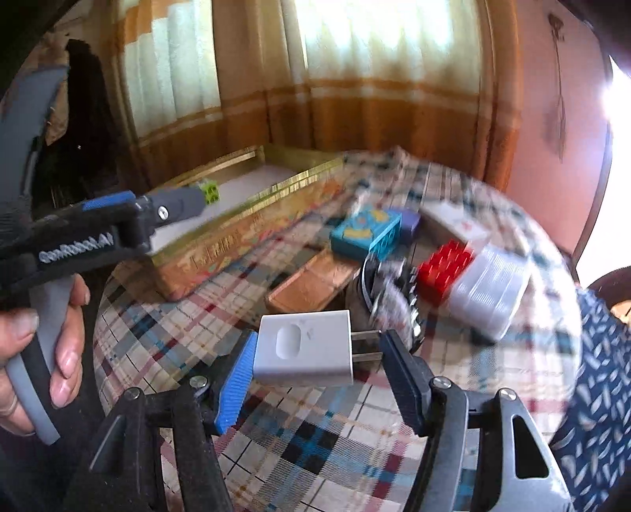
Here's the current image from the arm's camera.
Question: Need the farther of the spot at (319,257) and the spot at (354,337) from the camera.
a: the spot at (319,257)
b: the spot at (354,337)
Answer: a

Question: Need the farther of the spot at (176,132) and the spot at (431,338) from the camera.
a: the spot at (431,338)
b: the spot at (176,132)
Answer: b

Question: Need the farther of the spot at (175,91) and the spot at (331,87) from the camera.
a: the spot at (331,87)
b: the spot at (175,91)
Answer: b

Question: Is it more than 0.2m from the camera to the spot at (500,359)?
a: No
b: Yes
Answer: a

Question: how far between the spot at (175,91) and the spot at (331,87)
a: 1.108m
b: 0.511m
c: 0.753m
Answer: c

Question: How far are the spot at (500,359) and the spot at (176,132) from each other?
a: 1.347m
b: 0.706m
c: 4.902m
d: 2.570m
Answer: a

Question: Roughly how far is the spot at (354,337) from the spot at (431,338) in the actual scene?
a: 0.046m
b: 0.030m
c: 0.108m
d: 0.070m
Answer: d

